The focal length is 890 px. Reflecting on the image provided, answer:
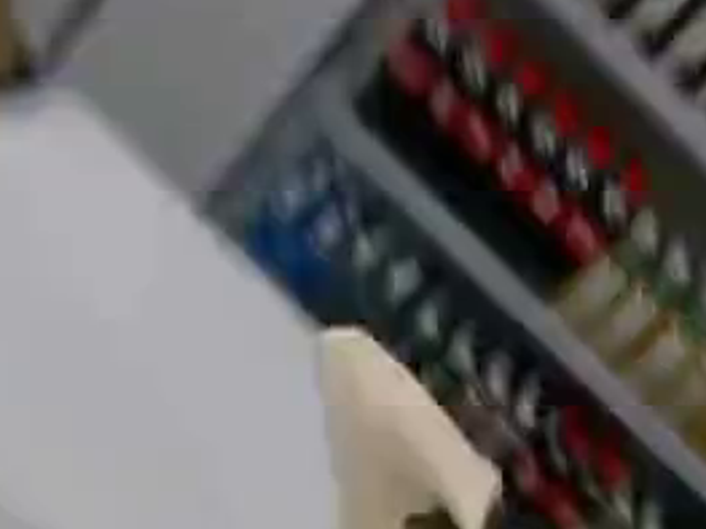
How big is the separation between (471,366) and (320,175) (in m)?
0.42

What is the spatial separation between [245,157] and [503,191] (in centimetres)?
37.9

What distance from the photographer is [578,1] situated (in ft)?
4.01

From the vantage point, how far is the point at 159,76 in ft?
6.60

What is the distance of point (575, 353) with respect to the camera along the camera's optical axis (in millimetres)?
1304

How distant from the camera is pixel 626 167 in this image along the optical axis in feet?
4.37

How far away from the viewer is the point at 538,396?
4.791 feet

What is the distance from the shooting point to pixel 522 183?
1297mm

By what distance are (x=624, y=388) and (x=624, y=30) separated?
20.60 inches

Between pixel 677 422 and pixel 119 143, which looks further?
pixel 677 422

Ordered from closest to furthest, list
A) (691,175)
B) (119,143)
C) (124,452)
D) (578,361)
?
(124,452) < (119,143) < (578,361) < (691,175)

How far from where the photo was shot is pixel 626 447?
1.46 metres

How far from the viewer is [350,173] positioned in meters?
1.59

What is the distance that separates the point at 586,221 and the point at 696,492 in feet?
1.49

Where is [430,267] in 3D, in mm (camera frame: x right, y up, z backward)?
(138, -6, -1533)

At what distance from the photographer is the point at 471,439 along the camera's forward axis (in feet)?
4.51

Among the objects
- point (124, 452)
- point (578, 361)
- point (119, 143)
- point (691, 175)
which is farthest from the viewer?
point (691, 175)

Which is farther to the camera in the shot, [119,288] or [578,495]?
[578,495]

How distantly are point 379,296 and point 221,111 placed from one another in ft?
2.60

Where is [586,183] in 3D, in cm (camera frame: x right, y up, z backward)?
(34.7, 11.8, -129.5)

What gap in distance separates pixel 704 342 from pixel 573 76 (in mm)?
516

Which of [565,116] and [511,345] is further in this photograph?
[511,345]

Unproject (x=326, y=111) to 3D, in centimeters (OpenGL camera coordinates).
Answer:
(-3.6, 22.4, -133.2)
